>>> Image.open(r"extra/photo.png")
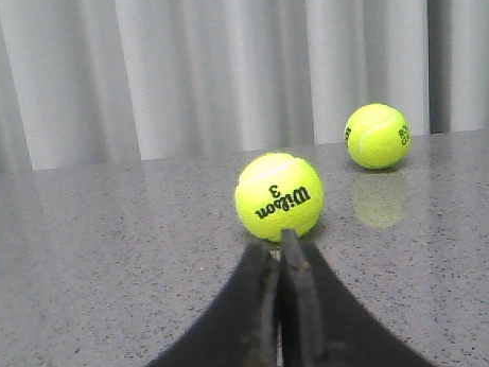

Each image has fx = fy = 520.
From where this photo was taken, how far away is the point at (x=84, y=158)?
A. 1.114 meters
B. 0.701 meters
B
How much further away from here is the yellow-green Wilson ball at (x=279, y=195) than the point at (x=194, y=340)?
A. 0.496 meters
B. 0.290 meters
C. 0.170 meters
B
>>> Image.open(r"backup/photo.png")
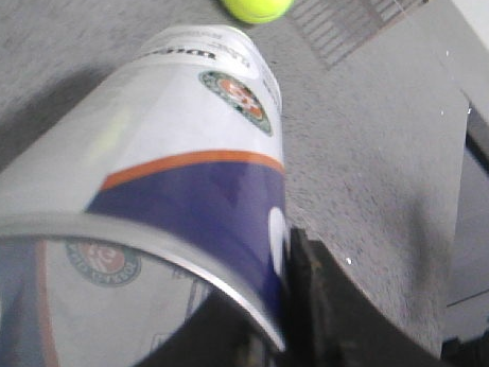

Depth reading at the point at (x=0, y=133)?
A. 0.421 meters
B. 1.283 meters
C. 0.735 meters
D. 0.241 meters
D
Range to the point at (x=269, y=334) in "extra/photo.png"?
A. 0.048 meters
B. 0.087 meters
B
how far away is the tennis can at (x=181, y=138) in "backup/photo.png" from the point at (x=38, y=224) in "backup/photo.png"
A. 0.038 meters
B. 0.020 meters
A
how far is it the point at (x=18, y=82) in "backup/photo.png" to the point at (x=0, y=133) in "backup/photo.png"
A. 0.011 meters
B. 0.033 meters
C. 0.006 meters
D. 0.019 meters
B
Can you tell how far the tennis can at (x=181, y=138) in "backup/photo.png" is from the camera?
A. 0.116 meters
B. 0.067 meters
A
